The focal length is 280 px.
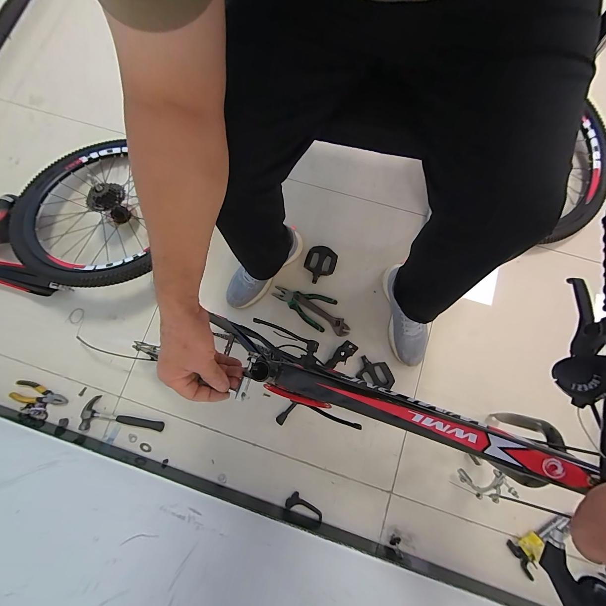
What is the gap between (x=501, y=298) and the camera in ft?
2.480

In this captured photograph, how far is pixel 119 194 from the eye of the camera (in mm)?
784

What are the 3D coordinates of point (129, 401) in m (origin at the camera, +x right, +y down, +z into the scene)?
(-0.488, 0.277, 0.777)

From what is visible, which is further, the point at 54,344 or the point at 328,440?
the point at 54,344

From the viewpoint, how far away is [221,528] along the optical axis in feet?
1.967

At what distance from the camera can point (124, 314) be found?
0.843m

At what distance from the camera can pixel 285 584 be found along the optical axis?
0.512 m

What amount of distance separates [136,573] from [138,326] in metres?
0.569

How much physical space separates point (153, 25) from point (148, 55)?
45mm

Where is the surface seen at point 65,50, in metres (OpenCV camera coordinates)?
(-0.847, -0.898, 0.985)

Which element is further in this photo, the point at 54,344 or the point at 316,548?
the point at 54,344

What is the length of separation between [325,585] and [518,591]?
49.0cm

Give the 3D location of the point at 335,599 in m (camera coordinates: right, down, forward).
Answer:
(0.061, 0.550, 0.514)

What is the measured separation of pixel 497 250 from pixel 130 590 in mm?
737

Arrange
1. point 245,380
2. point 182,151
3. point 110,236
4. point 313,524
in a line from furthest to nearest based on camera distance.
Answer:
point 110,236, point 313,524, point 245,380, point 182,151

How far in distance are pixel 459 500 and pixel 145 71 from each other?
1.021 m

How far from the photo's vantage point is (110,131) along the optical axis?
42.41 inches

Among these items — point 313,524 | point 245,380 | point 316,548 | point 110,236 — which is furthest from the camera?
point 110,236

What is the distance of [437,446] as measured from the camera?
2.500 ft

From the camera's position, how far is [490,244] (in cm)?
39.7

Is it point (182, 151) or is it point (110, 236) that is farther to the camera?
point (110, 236)

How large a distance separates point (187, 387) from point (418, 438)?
2.162 feet

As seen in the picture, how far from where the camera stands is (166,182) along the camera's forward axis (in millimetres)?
291
